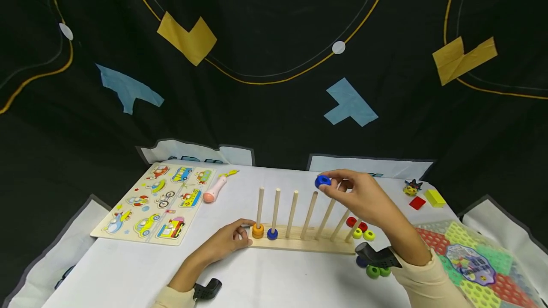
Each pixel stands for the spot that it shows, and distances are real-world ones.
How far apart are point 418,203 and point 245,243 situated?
1.804 feet

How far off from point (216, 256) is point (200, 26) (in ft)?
1.83

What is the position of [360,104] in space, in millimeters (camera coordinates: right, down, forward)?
(208, -141, 534)

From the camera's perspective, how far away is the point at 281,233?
54.4cm

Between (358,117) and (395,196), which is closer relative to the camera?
(358,117)

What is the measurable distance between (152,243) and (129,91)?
41.9 cm

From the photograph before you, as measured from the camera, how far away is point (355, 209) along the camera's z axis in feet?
1.06

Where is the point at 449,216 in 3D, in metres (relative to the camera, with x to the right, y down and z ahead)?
(0.510, 0.212, 0.627)

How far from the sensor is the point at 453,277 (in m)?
0.48

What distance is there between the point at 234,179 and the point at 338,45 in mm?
512

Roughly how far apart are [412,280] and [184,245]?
0.47 m

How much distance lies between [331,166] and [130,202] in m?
0.65

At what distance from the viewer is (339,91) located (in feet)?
1.70

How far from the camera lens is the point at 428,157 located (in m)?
0.68

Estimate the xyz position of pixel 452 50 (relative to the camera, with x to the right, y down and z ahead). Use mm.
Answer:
(357, -238, 431)

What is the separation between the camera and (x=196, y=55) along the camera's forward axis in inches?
19.33

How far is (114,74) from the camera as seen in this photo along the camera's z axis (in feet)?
1.57

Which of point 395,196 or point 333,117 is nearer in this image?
point 333,117

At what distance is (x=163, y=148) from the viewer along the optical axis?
0.69m

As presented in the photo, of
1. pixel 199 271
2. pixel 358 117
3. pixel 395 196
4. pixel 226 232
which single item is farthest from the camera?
pixel 395 196

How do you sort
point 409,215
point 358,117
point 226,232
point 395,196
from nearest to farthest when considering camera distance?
1. point 226,232
2. point 358,117
3. point 409,215
4. point 395,196

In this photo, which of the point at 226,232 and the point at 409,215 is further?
the point at 409,215

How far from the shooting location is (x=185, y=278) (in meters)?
0.39
